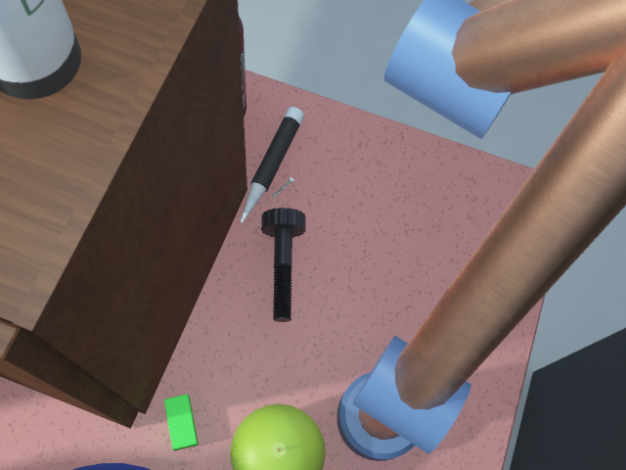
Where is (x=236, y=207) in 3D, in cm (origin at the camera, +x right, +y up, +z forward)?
(-6.8, 2.5, 66.5)

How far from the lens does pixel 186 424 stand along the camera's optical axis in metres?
0.600

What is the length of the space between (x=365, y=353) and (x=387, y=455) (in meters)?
0.093

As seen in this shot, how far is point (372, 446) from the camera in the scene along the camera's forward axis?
0.585 meters

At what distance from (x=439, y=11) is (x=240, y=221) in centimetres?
36.3

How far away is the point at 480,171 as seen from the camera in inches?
27.91

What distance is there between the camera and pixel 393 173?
2.305 ft

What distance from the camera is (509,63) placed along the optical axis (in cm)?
32.0

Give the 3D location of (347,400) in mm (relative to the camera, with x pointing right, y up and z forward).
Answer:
(28, -131, 596)

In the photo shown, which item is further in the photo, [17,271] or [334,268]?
[334,268]

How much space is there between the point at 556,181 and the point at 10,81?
0.792 feet

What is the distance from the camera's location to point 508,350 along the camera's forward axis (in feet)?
2.143

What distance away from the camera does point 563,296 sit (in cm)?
145.3

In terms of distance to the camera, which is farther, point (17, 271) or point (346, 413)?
point (346, 413)

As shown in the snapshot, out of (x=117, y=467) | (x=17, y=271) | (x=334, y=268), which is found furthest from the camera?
(x=334, y=268)

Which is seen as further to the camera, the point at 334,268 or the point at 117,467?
the point at 334,268

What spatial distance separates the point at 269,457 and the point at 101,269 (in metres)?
0.238

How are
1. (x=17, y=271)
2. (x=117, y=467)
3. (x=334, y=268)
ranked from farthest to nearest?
1. (x=334, y=268)
2. (x=117, y=467)
3. (x=17, y=271)

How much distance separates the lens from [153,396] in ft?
2.032

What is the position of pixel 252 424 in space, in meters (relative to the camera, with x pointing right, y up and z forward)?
(-0.045, -0.141, 0.564)

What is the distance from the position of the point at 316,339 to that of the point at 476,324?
0.278m

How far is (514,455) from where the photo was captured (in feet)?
4.392

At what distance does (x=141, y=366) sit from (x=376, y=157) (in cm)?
29.9
